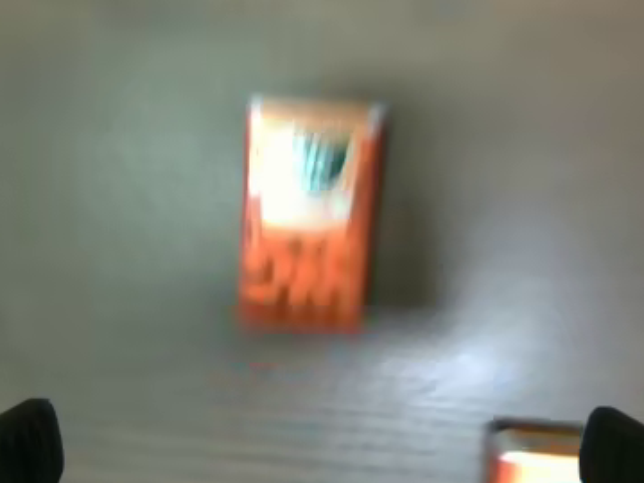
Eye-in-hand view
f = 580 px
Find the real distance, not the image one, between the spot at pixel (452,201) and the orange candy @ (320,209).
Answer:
4.2 centimetres
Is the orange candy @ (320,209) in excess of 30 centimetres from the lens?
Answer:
No
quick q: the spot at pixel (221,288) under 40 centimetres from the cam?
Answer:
Yes
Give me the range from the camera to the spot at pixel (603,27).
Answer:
17.0 centimetres
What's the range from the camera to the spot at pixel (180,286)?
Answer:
18.2 centimetres
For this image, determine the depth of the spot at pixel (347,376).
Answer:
18.5 centimetres
